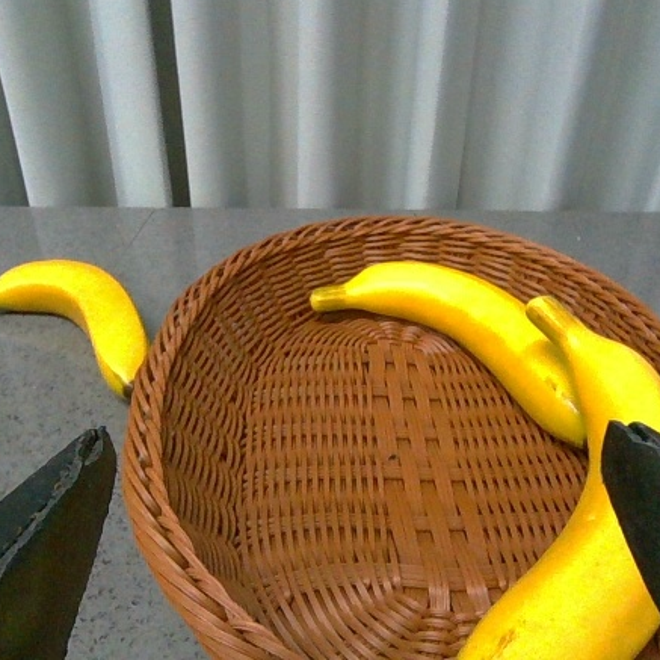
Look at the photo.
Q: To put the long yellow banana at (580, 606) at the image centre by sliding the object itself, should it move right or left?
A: left
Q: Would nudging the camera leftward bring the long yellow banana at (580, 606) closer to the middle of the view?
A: no
